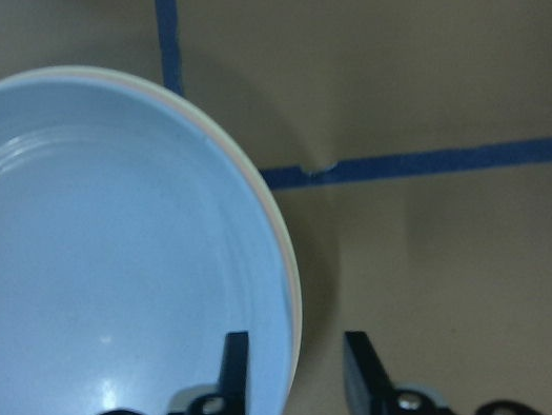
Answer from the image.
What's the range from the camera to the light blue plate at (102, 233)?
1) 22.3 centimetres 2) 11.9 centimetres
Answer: 1
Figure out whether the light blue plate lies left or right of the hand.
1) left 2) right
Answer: 1
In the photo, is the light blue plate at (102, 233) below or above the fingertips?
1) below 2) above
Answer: 2
